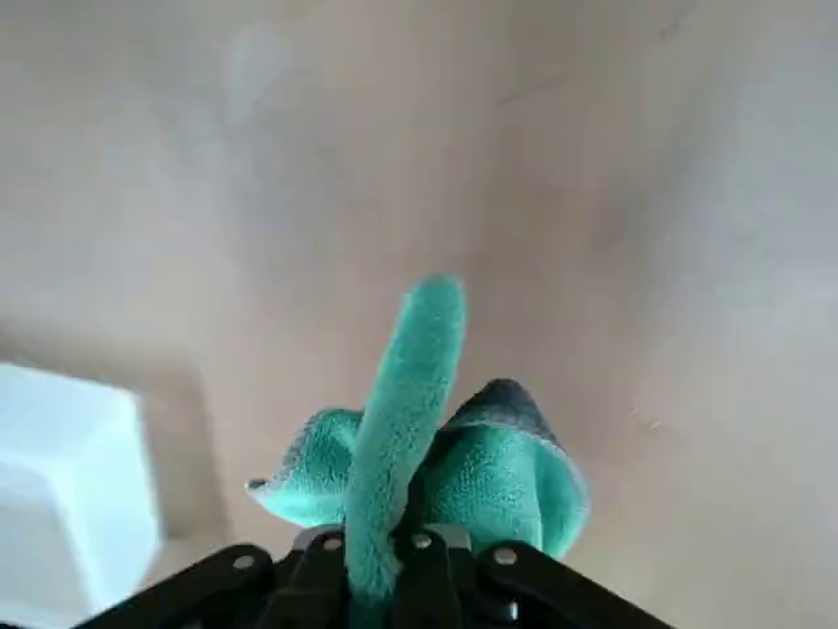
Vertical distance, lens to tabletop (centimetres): 30
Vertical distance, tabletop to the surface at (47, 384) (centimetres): 2
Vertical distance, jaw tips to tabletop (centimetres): 20
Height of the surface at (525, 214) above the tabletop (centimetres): 0
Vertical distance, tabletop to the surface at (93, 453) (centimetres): 7
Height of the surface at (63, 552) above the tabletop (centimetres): 5
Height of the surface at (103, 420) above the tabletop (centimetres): 4
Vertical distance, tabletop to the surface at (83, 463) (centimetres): 8
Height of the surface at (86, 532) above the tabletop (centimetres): 9
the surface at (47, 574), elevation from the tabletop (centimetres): 7
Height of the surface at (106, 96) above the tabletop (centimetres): 0
